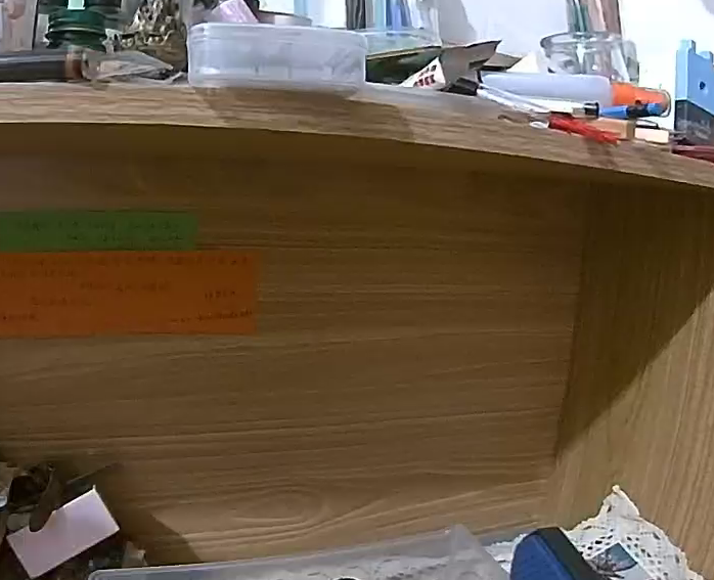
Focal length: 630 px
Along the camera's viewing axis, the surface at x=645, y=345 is 50.8 cm out.
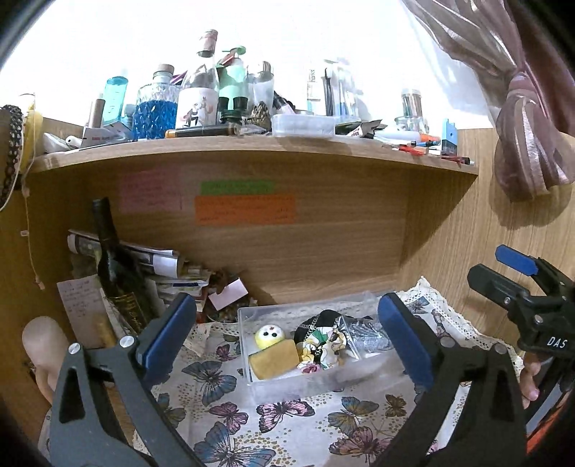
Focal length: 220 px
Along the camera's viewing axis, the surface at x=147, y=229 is 39.5 cm out.
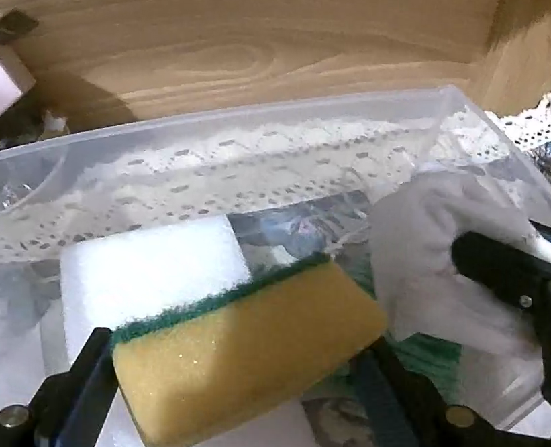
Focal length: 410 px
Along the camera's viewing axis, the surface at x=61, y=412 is 7.0 cm out.
